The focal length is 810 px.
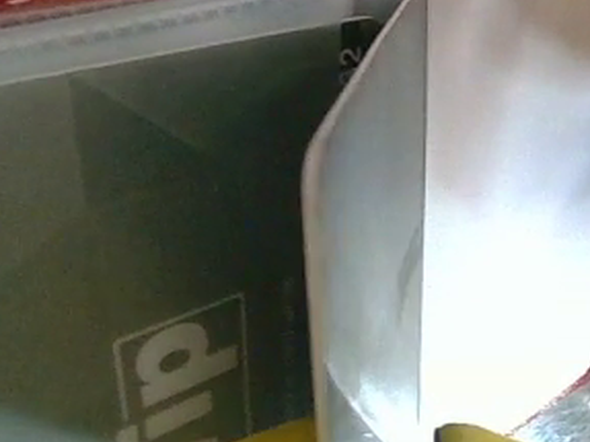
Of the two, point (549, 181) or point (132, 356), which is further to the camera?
point (549, 181)

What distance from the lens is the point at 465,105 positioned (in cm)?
11.1

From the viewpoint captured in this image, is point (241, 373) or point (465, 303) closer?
point (241, 373)

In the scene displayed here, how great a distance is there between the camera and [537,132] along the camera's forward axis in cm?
12.6

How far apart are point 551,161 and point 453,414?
49 millimetres

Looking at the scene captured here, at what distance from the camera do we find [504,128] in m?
0.119

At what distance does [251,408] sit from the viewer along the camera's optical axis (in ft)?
0.366

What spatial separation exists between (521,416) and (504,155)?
0.213ft

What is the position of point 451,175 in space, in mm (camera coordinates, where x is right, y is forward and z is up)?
(23, 115, 7)

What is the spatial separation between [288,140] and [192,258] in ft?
0.058

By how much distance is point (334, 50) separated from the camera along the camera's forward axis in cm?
9.4

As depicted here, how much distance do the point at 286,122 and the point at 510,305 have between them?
65 millimetres

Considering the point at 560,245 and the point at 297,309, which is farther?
the point at 560,245

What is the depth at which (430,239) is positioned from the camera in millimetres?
117

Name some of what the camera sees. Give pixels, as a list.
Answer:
- raised clear pocket leaf (393,208)

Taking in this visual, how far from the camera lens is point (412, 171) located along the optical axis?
0.333ft

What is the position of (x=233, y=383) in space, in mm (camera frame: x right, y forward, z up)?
(-8, 108, -21)

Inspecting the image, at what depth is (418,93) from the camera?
99mm
